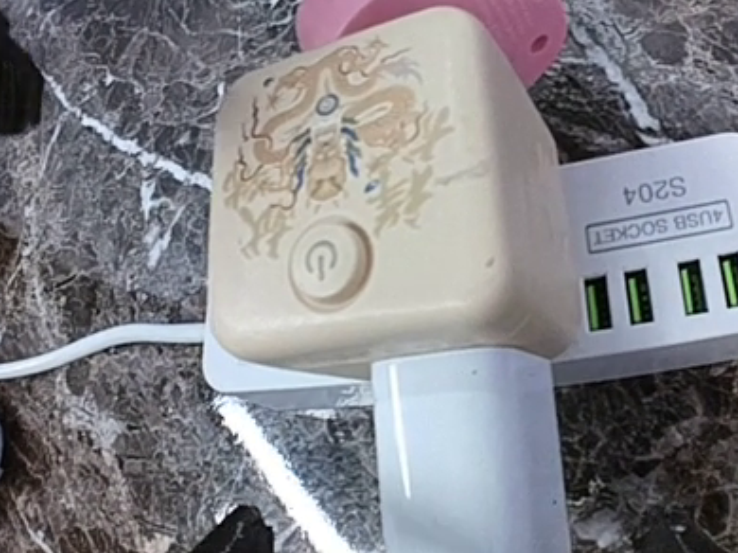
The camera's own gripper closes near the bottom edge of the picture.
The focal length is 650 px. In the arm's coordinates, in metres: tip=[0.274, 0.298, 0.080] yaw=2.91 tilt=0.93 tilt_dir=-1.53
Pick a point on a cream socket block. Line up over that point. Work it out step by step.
Cream socket block: pixel (388, 213)
Spot straight below the gripper: (459, 543)
Error right in the picture: about -0.003 m
Error up in the picture: about 0.049 m
Picture right, in the arm's axes = (cos(yaw), sin(yaw)) = (cos(2.91), sin(2.91)) = (-0.973, 0.230)
Picture up, in the arm's axes = (-sin(yaw), cos(yaw)) = (-0.230, -0.973)
Move = error right * picture right + error up * picture up = -0.003 * (-0.973, 0.230) + 0.049 * (-0.230, -0.973) = (-0.008, -0.048) m
Target = tip + move = (0.274, 0.298) + (-0.008, -0.048) = (0.266, 0.250) m
Length of the move = sqrt((-0.008)^2 + (-0.048)^2) = 0.049 m
Lined up already (within 0.02 m)? 0.049 >= 0.02, so no
